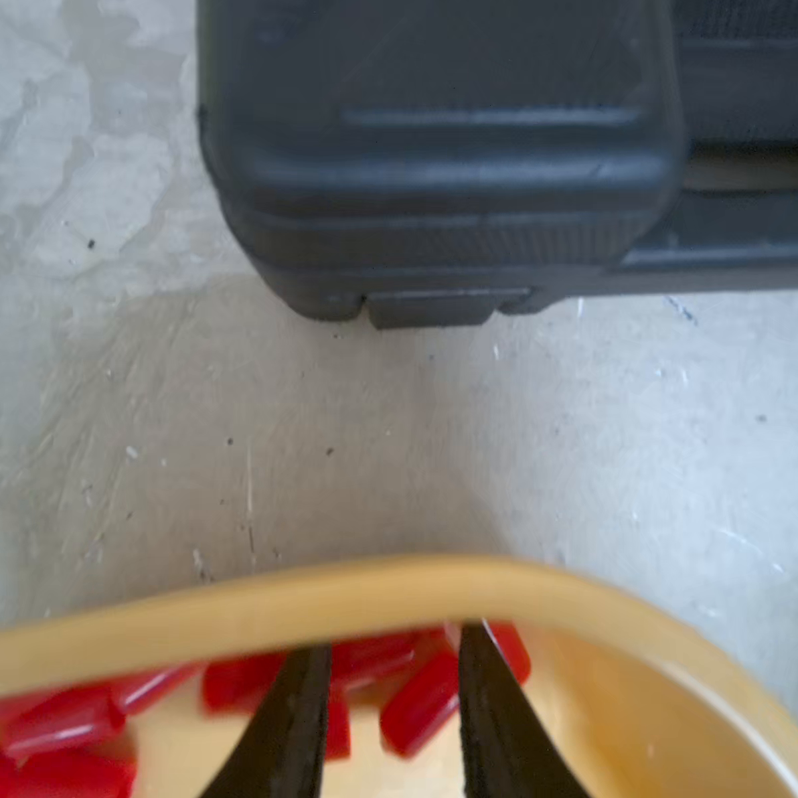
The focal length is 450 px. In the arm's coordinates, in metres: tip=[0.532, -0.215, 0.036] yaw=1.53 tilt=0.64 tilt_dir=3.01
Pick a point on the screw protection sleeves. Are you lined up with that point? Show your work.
Screw protection sleeves: pixel (60, 723)
Where the gripper would land if it went straight down: (400, 644)
Offset right in the image ≈ -0.069 m
Offset up in the image ≈ -0.014 m
Image right, in the arm's axes = (cos(yaw), sin(yaw)) = (cos(1.53), sin(1.53)) = (0.041, 0.999)
Image up, in the arm's axes = (-sin(yaw), cos(yaw)) = (-0.999, 0.041)
Move = offset right × image right + offset up × image up = -0.069 × (0.041, 0.999) + (-0.014) × (-0.999, 0.041) = (0.011, -0.070) m
Goal = tip + move = (0.532, -0.215) + (0.011, -0.070) = (0.543, -0.285) m
Distance to move = √(0.011² + (-0.070)²) = 0.071 m
Lined up (within 0.02 m)? 0.071 ≥ 0.02, so no
